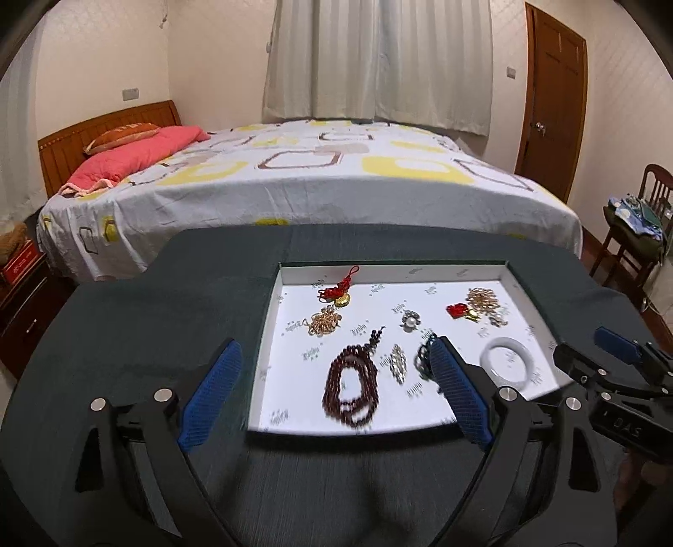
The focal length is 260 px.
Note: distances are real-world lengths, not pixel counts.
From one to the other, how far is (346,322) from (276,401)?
11.9cm

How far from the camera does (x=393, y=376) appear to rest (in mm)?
230

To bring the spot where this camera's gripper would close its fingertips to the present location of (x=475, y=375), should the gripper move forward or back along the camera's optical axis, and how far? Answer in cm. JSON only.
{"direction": "back", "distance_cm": 5.2}

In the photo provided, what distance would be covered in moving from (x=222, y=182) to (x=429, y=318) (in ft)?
1.668

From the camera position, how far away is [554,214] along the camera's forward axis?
475 millimetres

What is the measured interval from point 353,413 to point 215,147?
1.185m

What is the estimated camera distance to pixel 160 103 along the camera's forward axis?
4.418 ft

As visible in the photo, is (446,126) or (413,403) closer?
(413,403)

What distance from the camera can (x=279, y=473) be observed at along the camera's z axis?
0.511 feet

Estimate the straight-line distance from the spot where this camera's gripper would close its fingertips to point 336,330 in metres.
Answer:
0.149

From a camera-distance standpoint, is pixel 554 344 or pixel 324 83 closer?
pixel 554 344

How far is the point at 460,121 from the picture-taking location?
4.870 ft

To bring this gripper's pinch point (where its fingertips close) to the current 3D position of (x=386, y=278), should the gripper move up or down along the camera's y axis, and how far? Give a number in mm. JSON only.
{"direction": "up", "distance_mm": 26}

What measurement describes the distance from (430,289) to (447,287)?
0.027 metres

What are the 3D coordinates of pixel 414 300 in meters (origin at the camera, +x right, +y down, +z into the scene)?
(0.097, 0.036, 0.314)

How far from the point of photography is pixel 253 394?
19.1 cm

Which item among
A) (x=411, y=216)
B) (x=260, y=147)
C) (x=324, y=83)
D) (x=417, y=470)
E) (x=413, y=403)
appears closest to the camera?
(x=417, y=470)

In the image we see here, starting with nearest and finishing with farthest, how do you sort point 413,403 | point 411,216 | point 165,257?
1. point 413,403
2. point 165,257
3. point 411,216

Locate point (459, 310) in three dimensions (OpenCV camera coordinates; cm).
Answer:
(14.8, 4.7, 28.7)

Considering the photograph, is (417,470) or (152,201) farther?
(152,201)

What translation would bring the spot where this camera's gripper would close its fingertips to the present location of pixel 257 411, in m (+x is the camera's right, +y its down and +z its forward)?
(-0.068, 0.084, 0.060)

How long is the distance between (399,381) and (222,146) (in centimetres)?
118.7

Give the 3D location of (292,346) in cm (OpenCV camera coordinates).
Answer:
(-4.7, 7.8, 25.9)

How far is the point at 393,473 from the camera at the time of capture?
6.17 inches

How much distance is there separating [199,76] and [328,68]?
3.412ft

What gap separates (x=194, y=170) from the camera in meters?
0.656

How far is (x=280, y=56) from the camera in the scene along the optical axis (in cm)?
129.0
